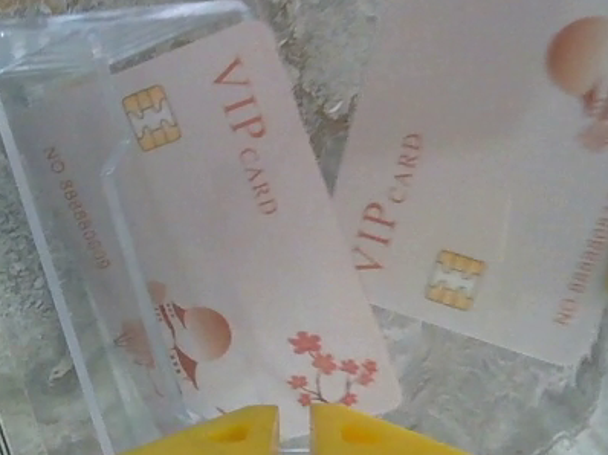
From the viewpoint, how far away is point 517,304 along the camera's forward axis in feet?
0.371

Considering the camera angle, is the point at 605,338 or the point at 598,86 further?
the point at 605,338

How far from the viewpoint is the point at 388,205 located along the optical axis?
0.372 ft

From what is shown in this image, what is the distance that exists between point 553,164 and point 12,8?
136 mm

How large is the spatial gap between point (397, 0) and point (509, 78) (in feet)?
0.077

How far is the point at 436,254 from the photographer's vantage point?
0.114 meters

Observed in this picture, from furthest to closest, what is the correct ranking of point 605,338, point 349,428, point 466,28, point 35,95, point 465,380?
1. point 605,338
2. point 465,380
3. point 35,95
4. point 466,28
5. point 349,428

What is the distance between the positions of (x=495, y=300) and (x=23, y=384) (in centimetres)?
11.1

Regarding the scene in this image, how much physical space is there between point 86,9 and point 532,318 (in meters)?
0.141

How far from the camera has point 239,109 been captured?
4.49 inches

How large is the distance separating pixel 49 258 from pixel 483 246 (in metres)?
0.106

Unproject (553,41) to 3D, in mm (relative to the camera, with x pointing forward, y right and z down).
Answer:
(98, 41, -30)

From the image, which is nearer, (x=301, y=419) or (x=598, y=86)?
(x=598, y=86)

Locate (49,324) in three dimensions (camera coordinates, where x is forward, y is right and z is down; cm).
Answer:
(15.0, -6.5, 2.5)

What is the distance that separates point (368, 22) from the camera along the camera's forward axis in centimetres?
26.4

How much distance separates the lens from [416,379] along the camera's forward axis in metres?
0.261

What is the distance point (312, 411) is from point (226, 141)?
0.179 feet

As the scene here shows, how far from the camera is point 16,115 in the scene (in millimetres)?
148

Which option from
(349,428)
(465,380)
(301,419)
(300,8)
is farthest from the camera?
(465,380)

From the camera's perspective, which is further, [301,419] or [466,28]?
[301,419]

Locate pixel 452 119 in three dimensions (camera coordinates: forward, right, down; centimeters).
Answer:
(10.6, 2.6, -1.9)

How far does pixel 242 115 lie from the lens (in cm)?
11.4

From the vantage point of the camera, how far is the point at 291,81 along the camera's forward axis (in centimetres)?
22.4
